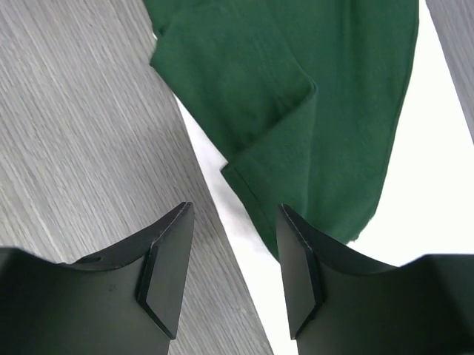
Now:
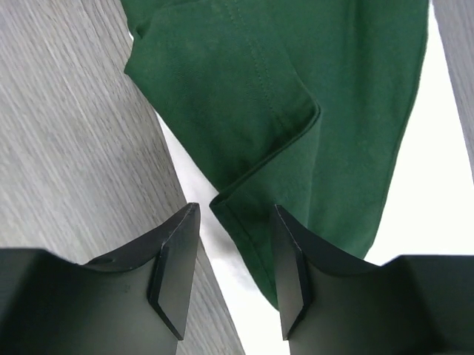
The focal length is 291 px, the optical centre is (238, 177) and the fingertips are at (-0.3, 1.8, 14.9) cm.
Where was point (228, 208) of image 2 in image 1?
[236, 172]
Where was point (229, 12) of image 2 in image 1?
[235, 12]
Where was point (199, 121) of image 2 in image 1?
[210, 102]
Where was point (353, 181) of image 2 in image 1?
[353, 156]
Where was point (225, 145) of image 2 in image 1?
[233, 121]
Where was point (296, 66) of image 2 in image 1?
[296, 54]
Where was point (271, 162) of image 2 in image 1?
[271, 133]
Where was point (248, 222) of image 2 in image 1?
[253, 183]
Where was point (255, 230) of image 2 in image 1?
[259, 190]
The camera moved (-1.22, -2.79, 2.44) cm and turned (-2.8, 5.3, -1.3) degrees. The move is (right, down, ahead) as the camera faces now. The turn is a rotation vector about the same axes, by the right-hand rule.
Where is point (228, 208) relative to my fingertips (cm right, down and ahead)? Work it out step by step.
Match in image 1: (236, 172)
Lens distortion: small
With the camera's turn undone = (236, 172) rotated by (2.8, -5.3, 1.3) degrees = (209, 157)
Shift in y = 157 - 208 = -51 px
Pixels from centre = 157 - 177 = -20 px
Depth = (focal length * move down - pixels from centre * move ahead) / shift = (291 * (-2.79) - (-20) * 2.44) / (-51) = (-811.89 - (-48.8)) / (-51) = -763.09 / (-51) = 15.0 cm
Right of the camera = (x - centre x) * depth / focal length = (228 - 238) * 15.0 / 291 = -0.5 cm
Down from the camera = (y - centre y) * depth / focal length = (208 - 177) * 15.0 / 291 = 1.6 cm
Offset = (right, down, depth) - fingertips = (-0.5, 1.6, 15.0) - (-0.3, 1.8, 14.9) = (-0.2, -0.2, 0.1) cm
Between the fingers? yes
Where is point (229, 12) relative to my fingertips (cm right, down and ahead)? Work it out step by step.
Match in image 1: (235, 12)
Lens distortion: small
With the camera's turn undone = (235, 12) rotated by (2.8, -5.3, 1.3) degrees = (212, -9)
Shift in y = -9 - 12 = -21 px
Pixels from centre = -9 - 177 = -186 px
Depth = (focal length * move down - pixels from centre * move ahead) / shift = (291 * (-2.79) - (-186) * 2.44) / (-21) = (-811.89 - (-453.84)) / (-21) = -358.05 / (-21) = 17.1 cm
Right of the camera = (x - centre x) * depth / focal length = (229 - 238) * 17.1 / 291 = -0.5 cm
Down from the camera = (y - centre y) * depth / focal length = (12 - 177) * 17.1 / 291 = -9.7 cm
Offset = (right, down, depth) - fingertips = (-0.5, -9.7, 17.1) - (-0.3, 1.8, 14.9) = (-0.2, -11.5, 2.2) cm
Between the fingers? no
